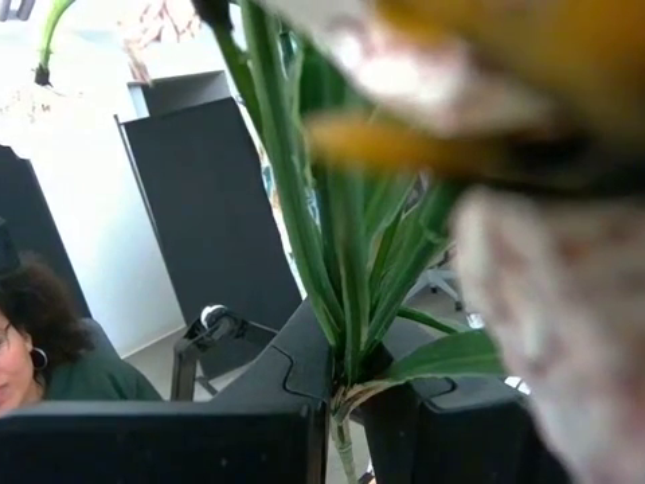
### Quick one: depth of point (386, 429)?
Roughly 7.6 centimeters.

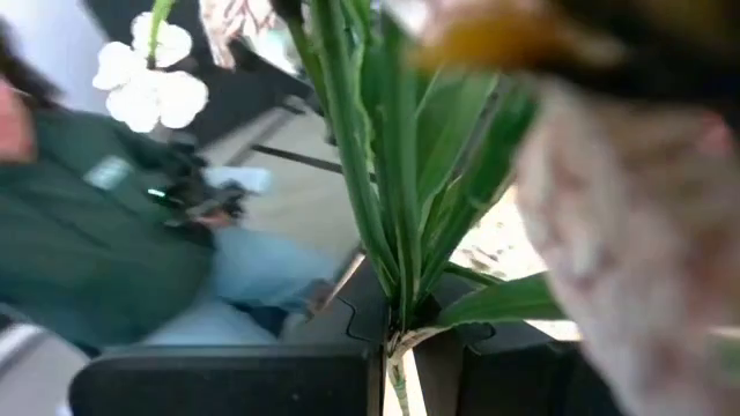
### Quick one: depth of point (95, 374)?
Roughly 3.5 centimeters.

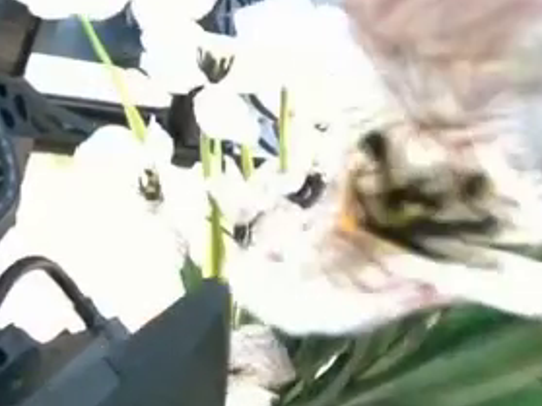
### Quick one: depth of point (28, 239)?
Roughly 48.3 centimeters.

